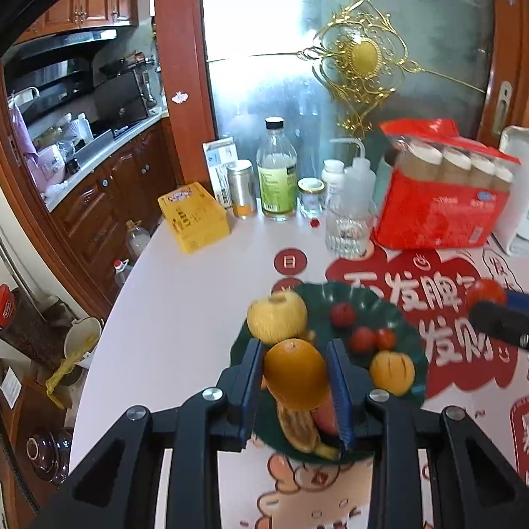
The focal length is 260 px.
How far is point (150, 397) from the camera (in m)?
0.28
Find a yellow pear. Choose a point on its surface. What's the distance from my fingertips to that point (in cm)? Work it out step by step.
Where the fingertips would meet: pixel (290, 349), depth ~ 13.1 cm
Yellow pear: pixel (277, 317), depth ~ 28.3 cm
Forward = object depth - fingertip depth = 28.3 - 13.1 = 15.2 cm
Right of the fingertips ~ -1.5 cm
Down from the fingertips ~ 0.4 cm
Distance = sqrt(forward**2 + right**2 + down**2) = sqrt(15.2**2 + (-1.5)**2 + 0.4**2) = 15.3 cm
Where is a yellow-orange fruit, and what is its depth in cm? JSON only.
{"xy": [392, 372], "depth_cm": 24.8}
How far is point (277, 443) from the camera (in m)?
0.23
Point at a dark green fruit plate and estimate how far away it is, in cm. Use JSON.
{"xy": [405, 323], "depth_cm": 32.0}
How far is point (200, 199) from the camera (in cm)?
48.2
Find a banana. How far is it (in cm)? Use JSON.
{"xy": [299, 429], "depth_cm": 22.9}
